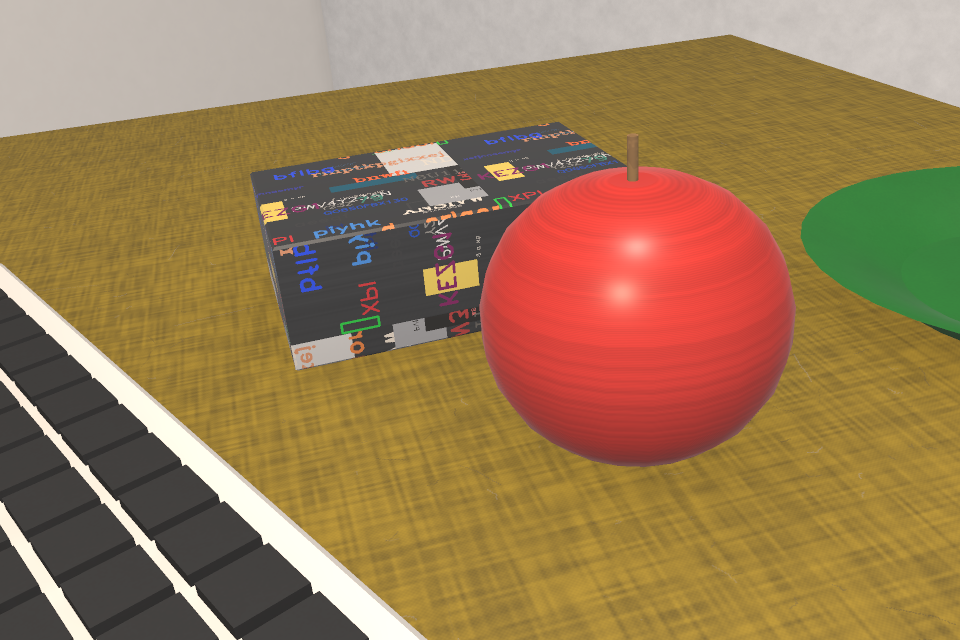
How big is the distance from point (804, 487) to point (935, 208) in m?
0.161

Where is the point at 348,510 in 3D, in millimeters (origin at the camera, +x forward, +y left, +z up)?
(220, 31, -45)

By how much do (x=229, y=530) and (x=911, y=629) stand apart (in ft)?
0.438

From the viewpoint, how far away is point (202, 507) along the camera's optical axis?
0.654 ft

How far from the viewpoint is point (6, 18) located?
9.355ft

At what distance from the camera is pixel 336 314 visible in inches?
10.87

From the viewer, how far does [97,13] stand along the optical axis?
3063 mm

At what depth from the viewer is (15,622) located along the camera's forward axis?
0.171m

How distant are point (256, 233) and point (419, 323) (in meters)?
0.130

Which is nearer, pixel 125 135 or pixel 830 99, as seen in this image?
pixel 830 99

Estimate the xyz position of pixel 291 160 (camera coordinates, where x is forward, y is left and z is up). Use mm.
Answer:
(474, 96, 81)

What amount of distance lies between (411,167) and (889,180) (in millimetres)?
171

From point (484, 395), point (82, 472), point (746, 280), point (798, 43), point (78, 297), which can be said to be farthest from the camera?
point (798, 43)

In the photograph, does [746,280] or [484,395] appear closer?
[746,280]

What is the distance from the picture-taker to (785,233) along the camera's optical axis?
13.52 inches

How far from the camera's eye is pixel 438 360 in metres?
0.280

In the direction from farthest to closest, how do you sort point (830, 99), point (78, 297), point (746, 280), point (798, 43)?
1. point (798, 43)
2. point (830, 99)
3. point (78, 297)
4. point (746, 280)

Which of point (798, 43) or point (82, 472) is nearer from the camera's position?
point (82, 472)

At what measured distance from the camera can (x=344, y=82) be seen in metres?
3.846

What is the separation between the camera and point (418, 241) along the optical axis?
27.4cm

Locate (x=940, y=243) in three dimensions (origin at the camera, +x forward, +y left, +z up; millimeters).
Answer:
(316, -156, 26)

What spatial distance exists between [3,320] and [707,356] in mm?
219

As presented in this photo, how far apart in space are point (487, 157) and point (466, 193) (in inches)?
1.40
